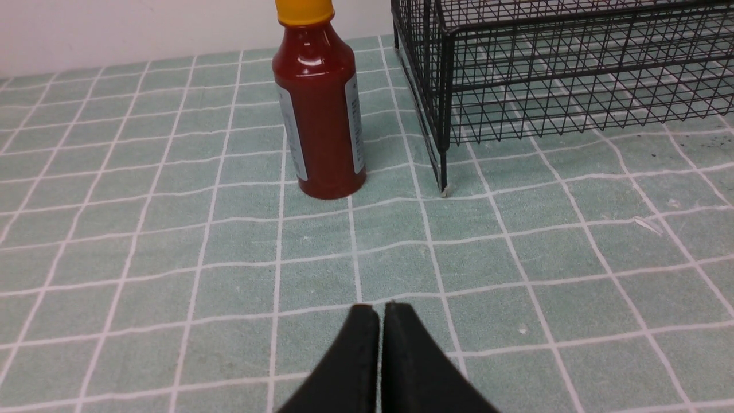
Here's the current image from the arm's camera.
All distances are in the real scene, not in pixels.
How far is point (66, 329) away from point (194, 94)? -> I'd say 10.4 inches.
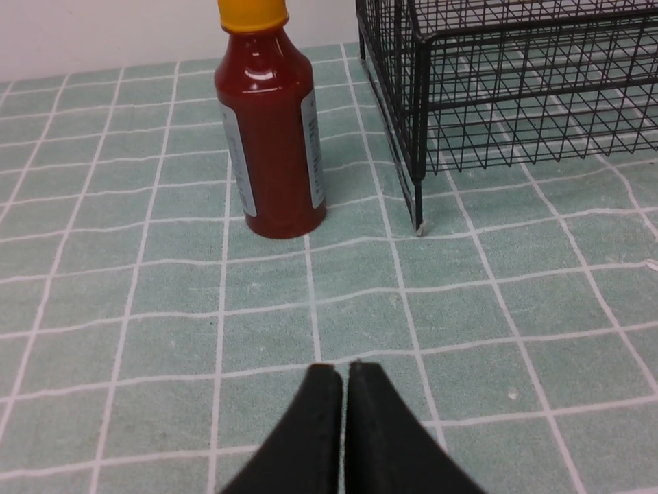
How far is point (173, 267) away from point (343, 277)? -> I'd say 3.8 inches.
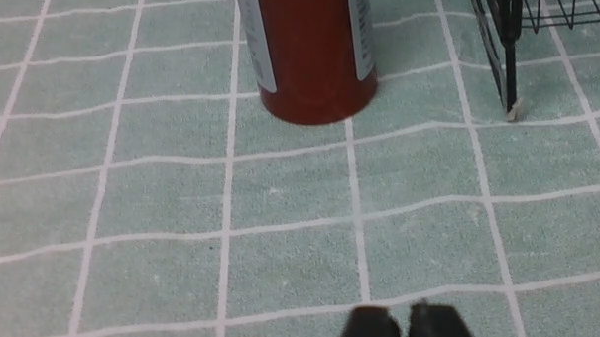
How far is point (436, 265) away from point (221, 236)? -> I'd say 3.1 inches.
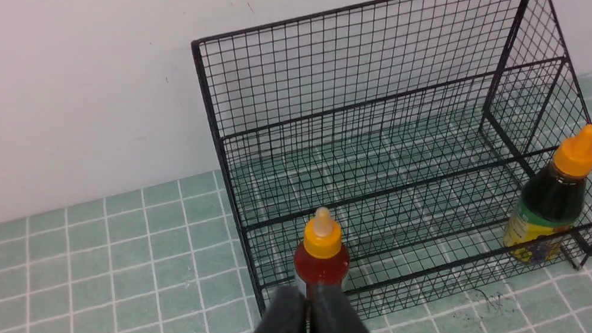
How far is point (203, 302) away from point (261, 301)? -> I'd say 3.8 inches.
